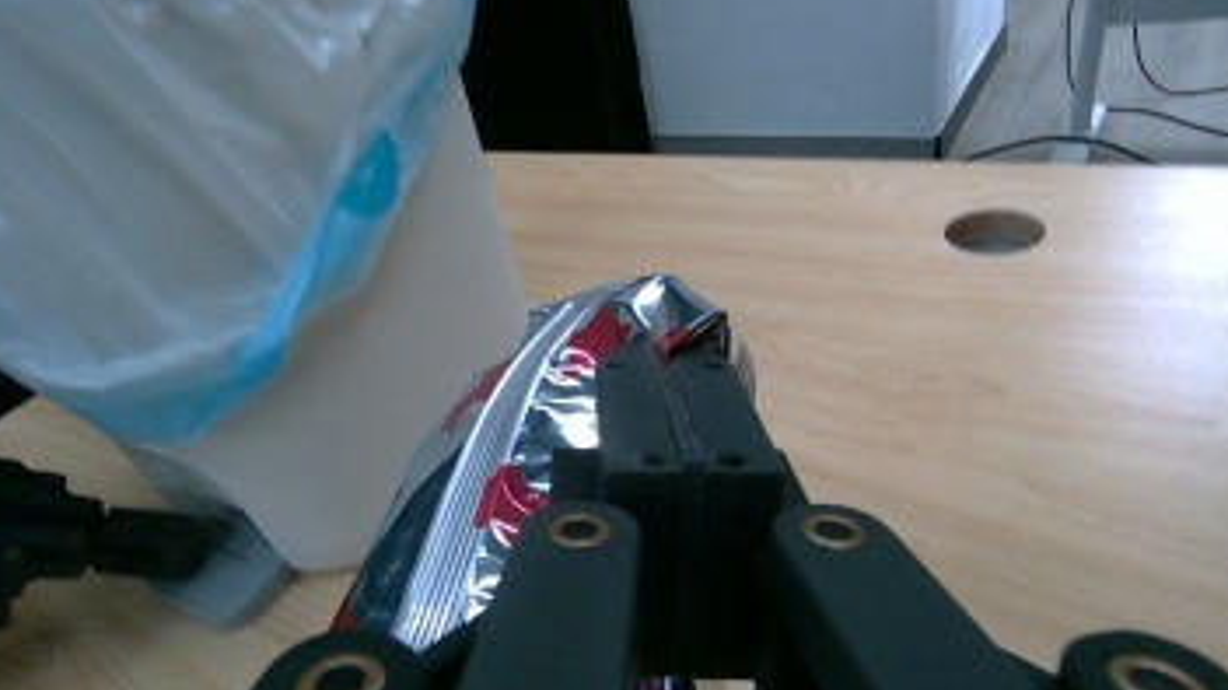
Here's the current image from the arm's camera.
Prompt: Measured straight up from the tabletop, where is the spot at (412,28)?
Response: 7.4 inches.

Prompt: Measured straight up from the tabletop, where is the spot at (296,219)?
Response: 6.1 inches.

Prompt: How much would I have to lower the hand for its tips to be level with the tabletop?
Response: 6.4 inches.

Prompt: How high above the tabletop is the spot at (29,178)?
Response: 7.5 inches.

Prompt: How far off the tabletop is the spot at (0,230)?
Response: 7.1 inches.

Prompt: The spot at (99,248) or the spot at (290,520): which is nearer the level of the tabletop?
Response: The spot at (290,520).

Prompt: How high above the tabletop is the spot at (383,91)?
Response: 6.9 inches.

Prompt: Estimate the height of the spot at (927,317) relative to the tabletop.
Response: 0.0 inches.

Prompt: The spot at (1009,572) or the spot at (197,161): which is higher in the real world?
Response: The spot at (197,161).

